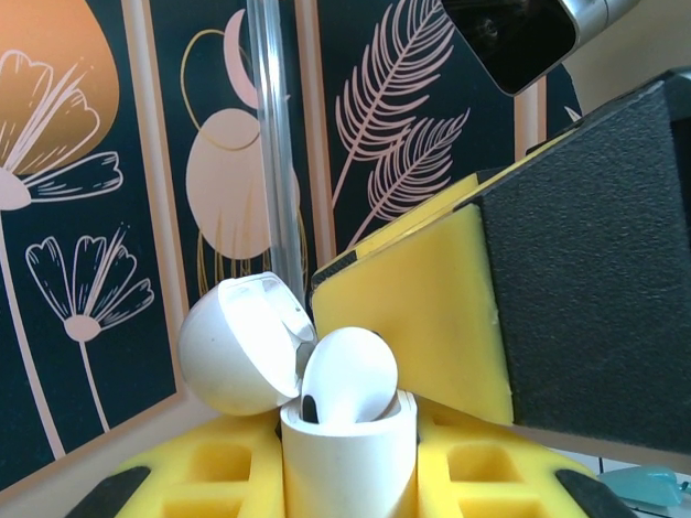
| point x=587, y=195/point x=123, y=445 farther from lens | Point x=123, y=445. |
| lens-to-point x=371, y=139 distance | 28.6 inches. |
| range to the white charging case at x=348, y=467 | 2.4 inches. |
| camera-to-point x=627, y=262 distance | 2.5 inches. |
| camera-to-point x=654, y=407 distance | 2.5 inches. |
| farther object (point x=543, y=381 | point x=130, y=425) | Point x=130, y=425. |
